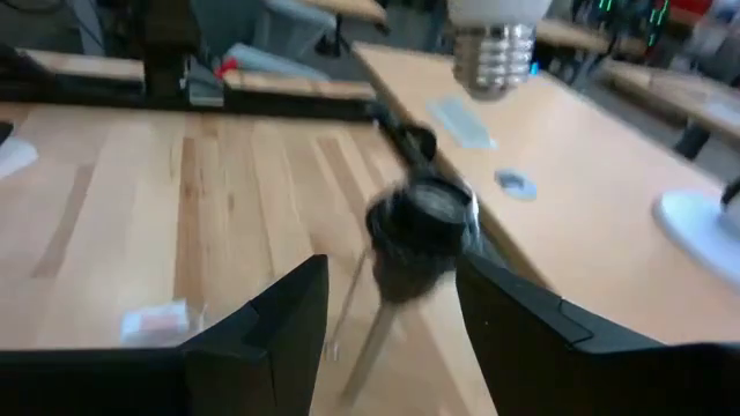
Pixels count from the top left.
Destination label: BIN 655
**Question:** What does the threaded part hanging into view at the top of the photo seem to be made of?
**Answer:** It seems to be made of shiny, silver-coloured metal.

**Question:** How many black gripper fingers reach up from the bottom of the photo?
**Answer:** Two fingers

**Question:** How far into the scene is the black socket at pixel column 422, row 220, counting from the camera?
**Answer:** The black socket at pixel column 422, row 220 sits 0.143m from the camera.

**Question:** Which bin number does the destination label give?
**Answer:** Bin 655

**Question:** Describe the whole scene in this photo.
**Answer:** A gripper looks out over a light work surface with a dark, blurry socket-like object standing near the middle. The screw base of a light bulb shows at the top, and more desks and equipment fill the out-of-focus background.

**Question:** What's the distance between the point at column 626, row 320 and the black socket at pixel column 422, row 220?
**Answer:** Measured point to point, the point at column 626, row 320 and the black socket at pixel column 422, row 220 are 0.425m apart.

